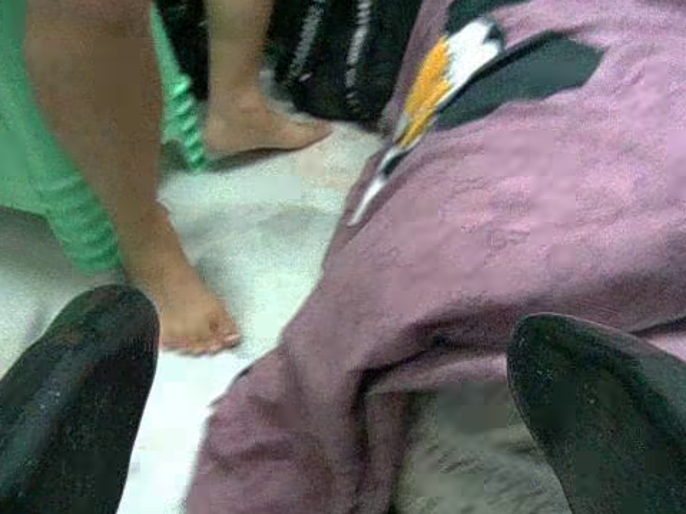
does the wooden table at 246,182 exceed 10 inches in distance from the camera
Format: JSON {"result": null}
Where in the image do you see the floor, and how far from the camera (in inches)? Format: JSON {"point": [161, 498], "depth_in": 24}
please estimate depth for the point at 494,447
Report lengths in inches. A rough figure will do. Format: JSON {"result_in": 10}
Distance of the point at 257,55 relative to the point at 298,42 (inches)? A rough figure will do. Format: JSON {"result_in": 8}
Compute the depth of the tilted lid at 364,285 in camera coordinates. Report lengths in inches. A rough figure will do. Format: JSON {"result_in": null}
